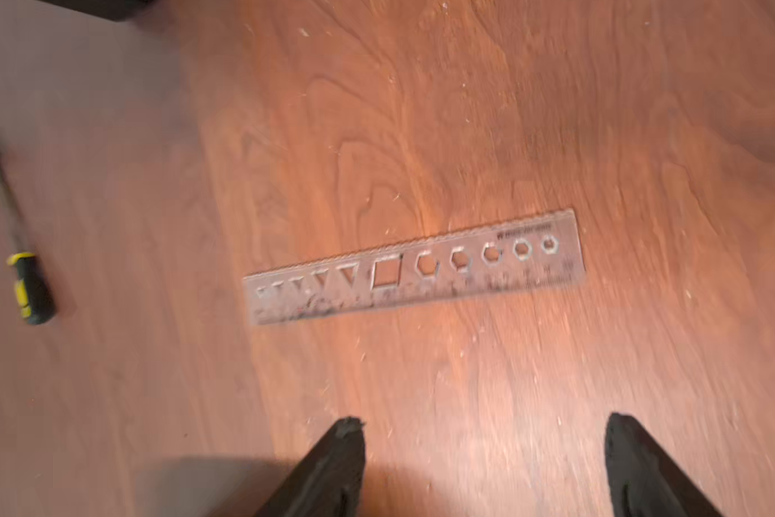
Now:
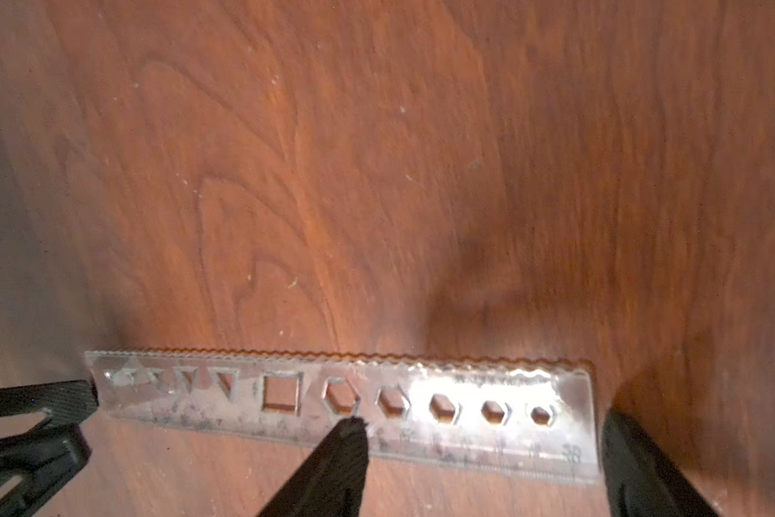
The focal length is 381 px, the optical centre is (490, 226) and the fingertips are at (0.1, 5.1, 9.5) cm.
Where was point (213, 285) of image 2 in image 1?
[343, 210]
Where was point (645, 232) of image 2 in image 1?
[592, 127]
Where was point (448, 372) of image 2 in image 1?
[493, 231]
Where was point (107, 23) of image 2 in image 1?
[289, 62]
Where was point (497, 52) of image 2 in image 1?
[512, 50]
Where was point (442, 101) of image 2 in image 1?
[485, 78]
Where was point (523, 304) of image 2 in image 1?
[533, 180]
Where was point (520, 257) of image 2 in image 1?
[530, 153]
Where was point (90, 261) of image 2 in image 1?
[256, 212]
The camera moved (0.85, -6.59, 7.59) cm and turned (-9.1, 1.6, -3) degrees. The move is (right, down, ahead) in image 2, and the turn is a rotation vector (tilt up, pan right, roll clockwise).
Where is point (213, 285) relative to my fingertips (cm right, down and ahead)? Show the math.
Same point in image 1: (343, 210)
Lens distortion: small
Corrected for the turn = (343, 210) rotated by (9.1, -1.6, 3) degrees = (330, 140)
Shift in y = 140 - 285 = -145 px
Pixels from centre = 140 - 226 = -86 px
Depth = (focal length * move down - pixels from centre * move ahead) / shift = (381 * (-6.59) - (-86) * 7.59) / (-145) = (-2510.79 - (-652.74)) / (-145) = -1858.05 / (-145) = 12.8 cm
Right of the camera = (x - centre x) * depth / focal length = (213 - 490) * 12.8 / 381 = -9.3 cm
Down from the camera = (y - centre y) * depth / focal length = (285 - 226) * 12.8 / 381 = 2.0 cm
Offset = (right, down, depth) - fingertips = (-9.3, 2.0, 12.8) - (0.1, 5.1, 9.5) = (-9.4, -3.1, 3.3) cm
Between the fingers? no
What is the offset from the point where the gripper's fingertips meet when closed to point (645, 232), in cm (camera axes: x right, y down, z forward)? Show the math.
Same point in image 1: (592, 127)
Lens distortion: small
Corrected for the turn = (592, 127) rotated by (9.1, -1.6, 3) degrees = (593, 66)
Shift in y = 66 - 232 = -166 px
Pixels from centre = 66 - 226 = -160 px
Depth = (focal length * move down - pixels from centre * move ahead) / shift = (381 * (-6.59) - (-160) * 7.59) / (-166) = (-2510.79 - (-1214.4)) / (-166) = -1296.39 / (-166) = 7.8 cm
Right of the camera = (x - centre x) * depth / focal length = (645 - 490) * 7.8 / 381 = 3.2 cm
Down from the camera = (y - centre y) * depth / focal length = (232 - 226) * 7.8 / 381 = 0.1 cm
Offset = (right, down, depth) - fingertips = (3.2, 0.1, 7.8) - (0.1, 5.1, 9.5) = (3.1, -5.0, -1.7) cm
Between the fingers? no
